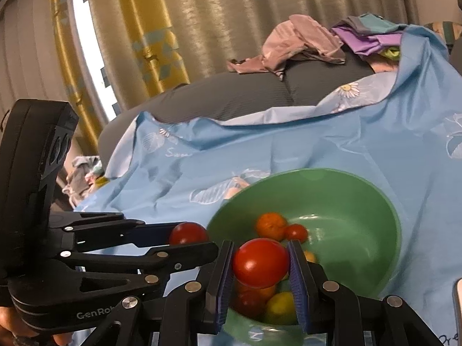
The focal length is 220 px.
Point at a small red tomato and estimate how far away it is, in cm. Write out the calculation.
Location: (296, 232)
Endpoints: (285, 230), (308, 235)
Apparent span = sqrt((308 - 285)^2 + (235 - 230)^2) = 24 px
True span: about 3.1 cm
Depth = focal length * true span / apparent span = 220 * 3.1 / 24 = 28.4 cm
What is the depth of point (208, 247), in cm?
14.8
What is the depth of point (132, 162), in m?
0.660
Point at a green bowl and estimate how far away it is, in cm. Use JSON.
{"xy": [336, 173], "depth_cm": 25.8}
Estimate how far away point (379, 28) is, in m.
0.401
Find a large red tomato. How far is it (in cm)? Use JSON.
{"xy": [188, 233], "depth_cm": 15.1}
